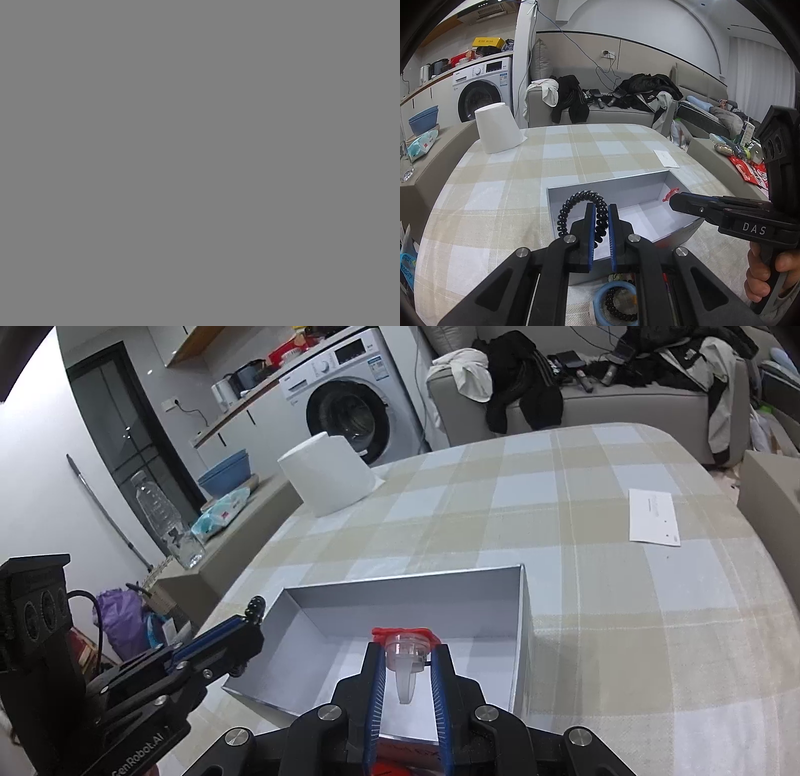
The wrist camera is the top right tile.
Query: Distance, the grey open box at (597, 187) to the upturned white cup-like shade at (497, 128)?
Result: As the crow flies, the grey open box at (597, 187) to the upturned white cup-like shade at (497, 128) is 12.3 inches.
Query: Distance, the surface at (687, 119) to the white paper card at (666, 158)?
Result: As the crow flies, the surface at (687, 119) to the white paper card at (666, 158) is 72.2 inches.
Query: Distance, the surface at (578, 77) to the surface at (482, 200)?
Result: As the crow flies, the surface at (578, 77) to the surface at (482, 200) is 64.2 inches.
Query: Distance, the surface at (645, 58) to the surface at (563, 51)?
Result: As the crow flies, the surface at (645, 58) to the surface at (563, 51) is 41.8 inches.
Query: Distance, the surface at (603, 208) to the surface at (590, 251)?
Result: As the crow flies, the surface at (603, 208) to the surface at (590, 251) is 2.0 inches.
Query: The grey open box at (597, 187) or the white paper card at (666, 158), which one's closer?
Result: Of the white paper card at (666, 158) and the grey open box at (597, 187), nearest the camera position is the grey open box.
